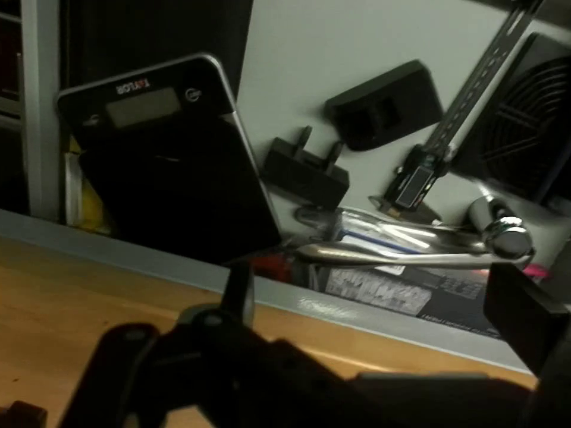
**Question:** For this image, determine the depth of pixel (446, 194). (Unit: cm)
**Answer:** 42.2

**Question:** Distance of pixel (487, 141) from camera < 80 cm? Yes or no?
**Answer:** Yes

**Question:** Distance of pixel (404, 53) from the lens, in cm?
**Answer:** 36.3

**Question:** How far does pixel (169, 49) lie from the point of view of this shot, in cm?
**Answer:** 34.7

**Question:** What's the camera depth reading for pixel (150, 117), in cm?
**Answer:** 36.8

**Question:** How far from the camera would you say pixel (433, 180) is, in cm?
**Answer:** 40.5

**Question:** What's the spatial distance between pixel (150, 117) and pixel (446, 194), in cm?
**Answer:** 28.2

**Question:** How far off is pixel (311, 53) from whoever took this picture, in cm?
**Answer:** 37.1

